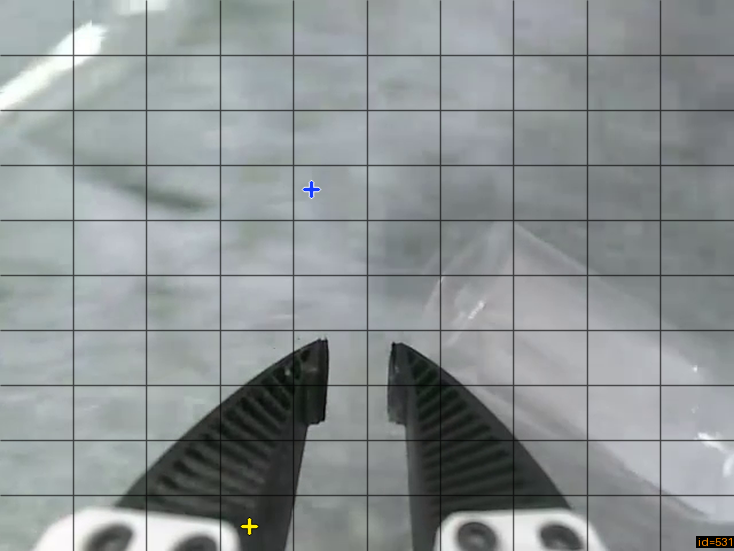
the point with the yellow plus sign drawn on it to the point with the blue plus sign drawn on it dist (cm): 8.9
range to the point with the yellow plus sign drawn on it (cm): 7.8
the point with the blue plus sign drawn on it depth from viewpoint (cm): 14.3
